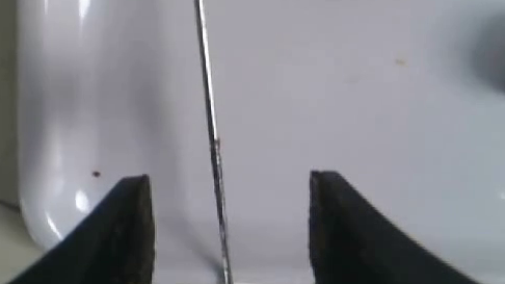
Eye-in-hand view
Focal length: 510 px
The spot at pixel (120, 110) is 0.000 m above the tabletop.
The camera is 0.127 m above the tabletop.
